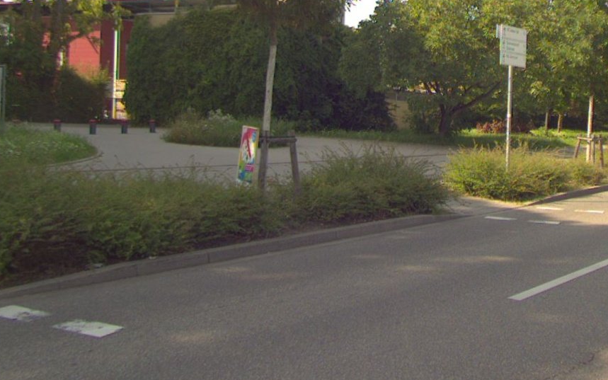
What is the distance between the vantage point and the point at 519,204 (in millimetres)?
12640

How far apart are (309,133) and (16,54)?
57.2 ft

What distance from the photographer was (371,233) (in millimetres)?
9239

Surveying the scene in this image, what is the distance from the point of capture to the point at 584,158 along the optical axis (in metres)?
16.5

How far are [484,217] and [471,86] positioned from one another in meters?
21.7

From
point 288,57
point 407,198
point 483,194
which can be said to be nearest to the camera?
point 407,198

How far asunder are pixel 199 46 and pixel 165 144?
47.2 ft

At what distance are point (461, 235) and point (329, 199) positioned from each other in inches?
71.0

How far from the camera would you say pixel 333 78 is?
36193 mm

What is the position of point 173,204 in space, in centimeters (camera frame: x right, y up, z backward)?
(-129, -13, -724)

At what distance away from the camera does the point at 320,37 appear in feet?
122

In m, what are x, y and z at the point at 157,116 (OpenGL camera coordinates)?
(-7.29, 3.61, -36.00)

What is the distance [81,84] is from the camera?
42.5 m

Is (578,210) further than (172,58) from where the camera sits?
No

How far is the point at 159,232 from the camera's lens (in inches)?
286

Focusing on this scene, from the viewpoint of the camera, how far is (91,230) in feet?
22.7

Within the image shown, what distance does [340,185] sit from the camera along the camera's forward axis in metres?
9.78

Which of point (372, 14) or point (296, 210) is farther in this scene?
point (372, 14)

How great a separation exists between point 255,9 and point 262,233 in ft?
8.92

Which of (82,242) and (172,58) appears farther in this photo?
(172,58)

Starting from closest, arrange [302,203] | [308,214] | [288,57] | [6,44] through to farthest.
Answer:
[302,203], [308,214], [288,57], [6,44]

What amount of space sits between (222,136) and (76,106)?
2250cm

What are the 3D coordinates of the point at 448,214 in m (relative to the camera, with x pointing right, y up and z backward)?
(2.25, -0.37, -10.83)
